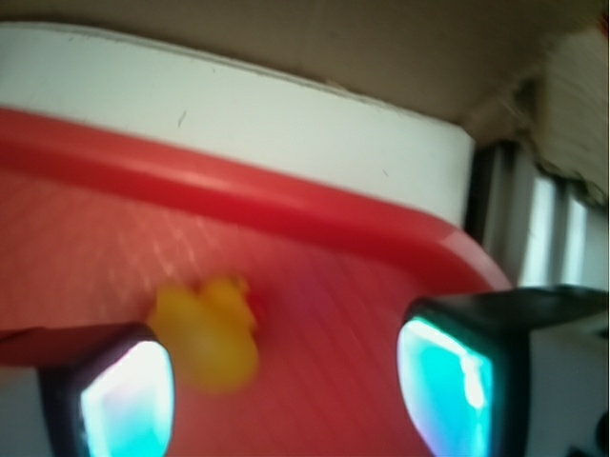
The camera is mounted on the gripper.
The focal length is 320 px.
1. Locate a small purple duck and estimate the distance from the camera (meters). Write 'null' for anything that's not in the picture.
null
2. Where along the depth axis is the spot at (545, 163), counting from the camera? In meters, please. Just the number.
0.111
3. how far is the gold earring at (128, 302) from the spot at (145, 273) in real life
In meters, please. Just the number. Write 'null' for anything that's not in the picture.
null
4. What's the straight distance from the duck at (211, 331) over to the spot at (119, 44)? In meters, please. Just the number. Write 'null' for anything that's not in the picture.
0.113
